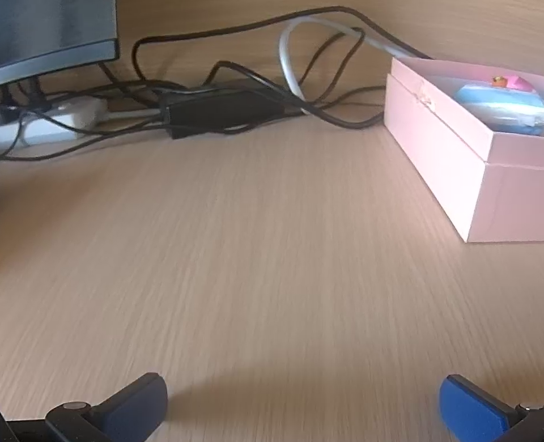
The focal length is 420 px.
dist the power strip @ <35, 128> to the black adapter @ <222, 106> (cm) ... 20.2
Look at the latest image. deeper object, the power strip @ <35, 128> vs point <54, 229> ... power strip @ <35, 128>
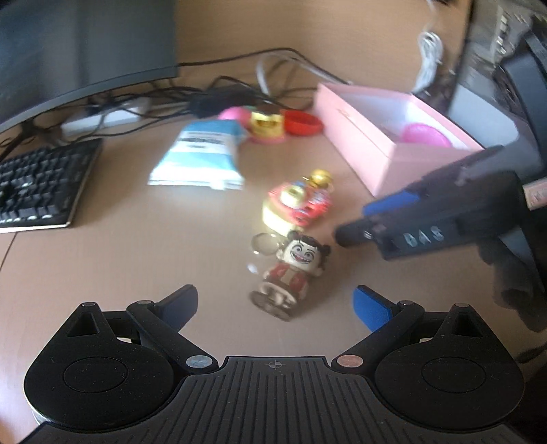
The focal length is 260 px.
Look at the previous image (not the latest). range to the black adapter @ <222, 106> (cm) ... 36.0
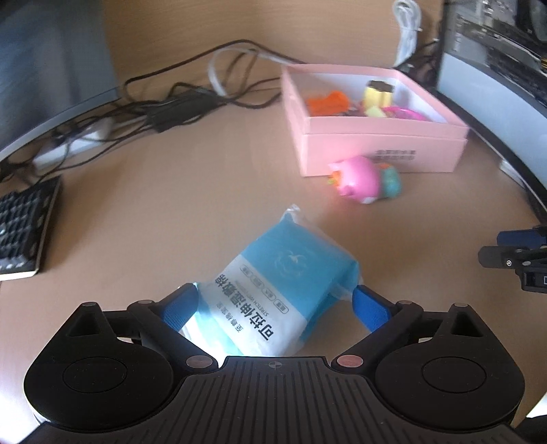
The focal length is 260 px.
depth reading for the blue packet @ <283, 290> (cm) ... 12.3
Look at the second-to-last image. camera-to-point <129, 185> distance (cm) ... 24.9
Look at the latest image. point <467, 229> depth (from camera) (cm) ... 20.3
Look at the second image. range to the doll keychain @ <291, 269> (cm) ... 16.4
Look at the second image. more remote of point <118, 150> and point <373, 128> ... point <118, 150>
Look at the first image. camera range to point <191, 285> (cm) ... 19.8
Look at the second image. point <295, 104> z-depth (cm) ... 41.7
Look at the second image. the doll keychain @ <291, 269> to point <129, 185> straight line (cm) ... 20.4
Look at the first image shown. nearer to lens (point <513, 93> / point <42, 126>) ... point <513, 93>
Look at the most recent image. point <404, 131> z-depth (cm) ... 21.4
